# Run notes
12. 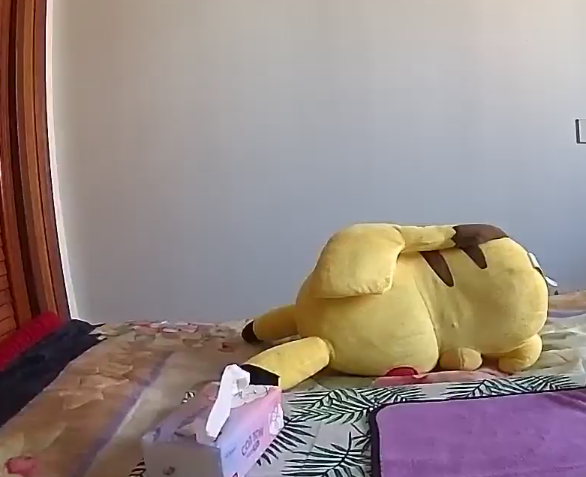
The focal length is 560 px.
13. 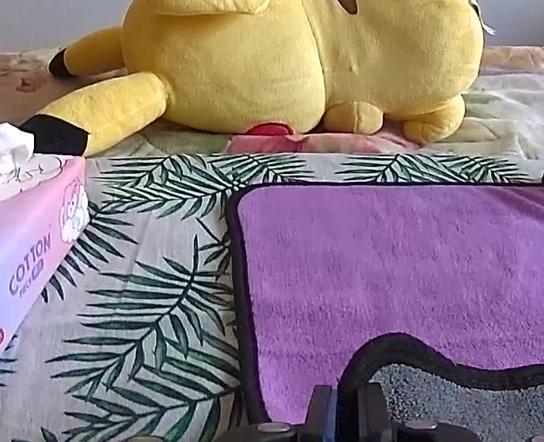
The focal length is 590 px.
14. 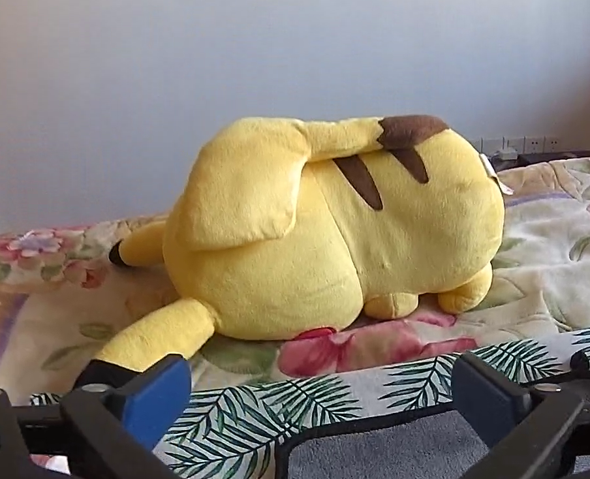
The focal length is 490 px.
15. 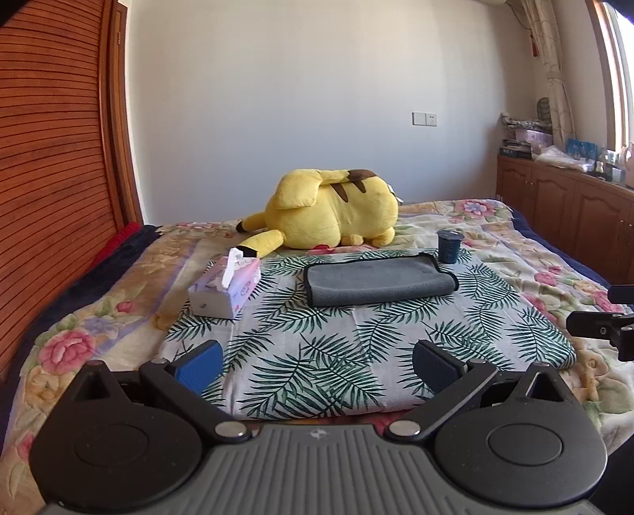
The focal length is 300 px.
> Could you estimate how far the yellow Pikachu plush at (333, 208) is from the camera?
0.78 m
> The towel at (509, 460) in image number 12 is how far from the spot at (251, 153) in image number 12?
1.47 m
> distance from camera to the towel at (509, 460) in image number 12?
0.44 m
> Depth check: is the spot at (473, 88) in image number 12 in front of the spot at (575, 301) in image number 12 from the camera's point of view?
no
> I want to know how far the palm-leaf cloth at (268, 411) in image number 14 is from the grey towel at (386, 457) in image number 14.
0.11 m
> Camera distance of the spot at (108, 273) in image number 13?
0.34 m
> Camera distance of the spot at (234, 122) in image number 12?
1.79 m
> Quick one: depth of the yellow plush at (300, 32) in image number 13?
0.54 m
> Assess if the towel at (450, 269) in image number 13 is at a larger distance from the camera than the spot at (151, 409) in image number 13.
yes
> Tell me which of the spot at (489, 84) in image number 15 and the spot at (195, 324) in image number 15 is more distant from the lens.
the spot at (489, 84) in image number 15
